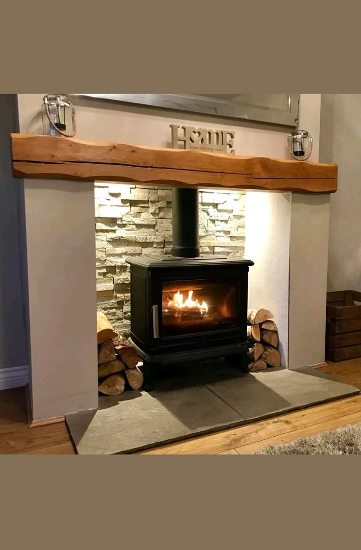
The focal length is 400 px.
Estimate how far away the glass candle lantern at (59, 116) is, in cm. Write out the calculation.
Endpoints: (59, 94), (59, 136)
Physical size ~ 22.3 cm
Apparent size = 136 - 94 = 42 px
Depth = focal length * physical size / apparent size = 400 * 22.3 / 42 = 212.4 cm
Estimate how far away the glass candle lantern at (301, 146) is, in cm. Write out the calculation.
Endpoints: (300, 129), (300, 160)
Physical size ~ 22.2 cm
Apparent size = 160 - 129 = 31 px
Depth = focal length * physical size / apparent size = 400 * 22.2 / 31 = 286.5 cm
